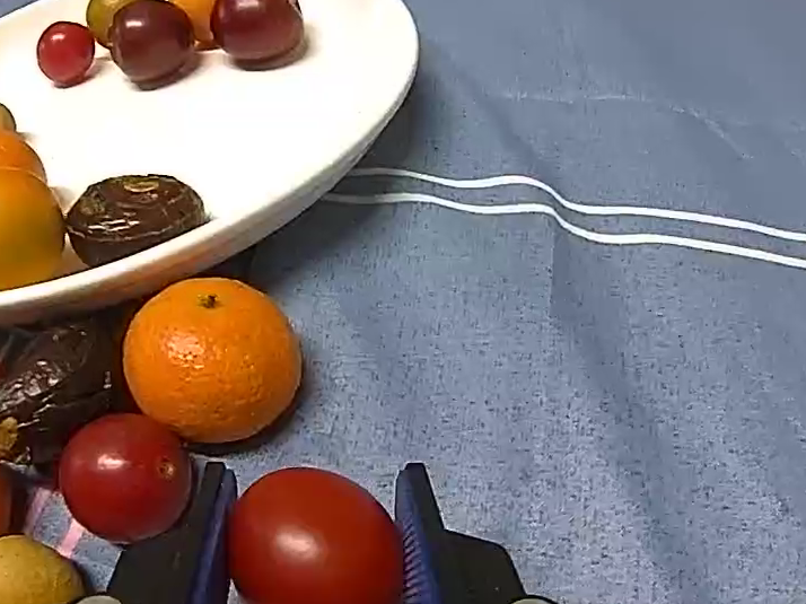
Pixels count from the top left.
Looking at the orange @ (209, 351), would the white plate @ (259, 142) have to come closer to the camera or go farther from it to end up there?
closer

Someone wants to drag the dark brown fruit @ (121, 215) to the white plate @ (259, 142). Do they drag it right or left in the picture?
right

What camera-frame translation would place the orange @ (209, 351) exactly where the dark brown fruit @ (121, 215) is (left/right, up/down, forward/back)? In mm, please. Use signs: + is left and down and forward.
32, -37, 37

Looking at the gripper camera image, is the orange @ (209, 351) narrower than 30 millimeters? True or false?
false

Which direction on screen, down or up, brings the white plate @ (259, 142) to the orange @ (209, 351)?
down

